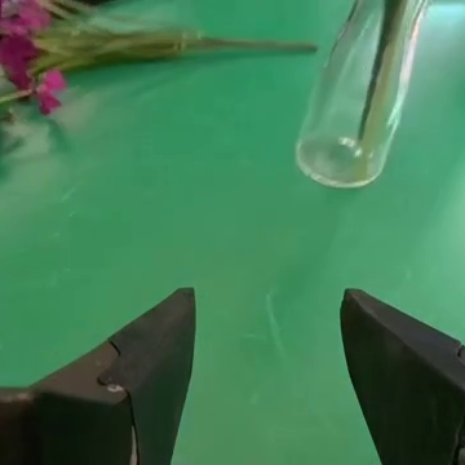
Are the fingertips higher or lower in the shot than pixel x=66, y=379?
Higher
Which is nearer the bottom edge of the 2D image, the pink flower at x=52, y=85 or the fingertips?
The fingertips
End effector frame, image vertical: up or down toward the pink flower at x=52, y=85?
up
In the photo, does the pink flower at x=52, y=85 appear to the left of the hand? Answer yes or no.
Yes
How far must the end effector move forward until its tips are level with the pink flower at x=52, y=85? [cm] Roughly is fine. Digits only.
23
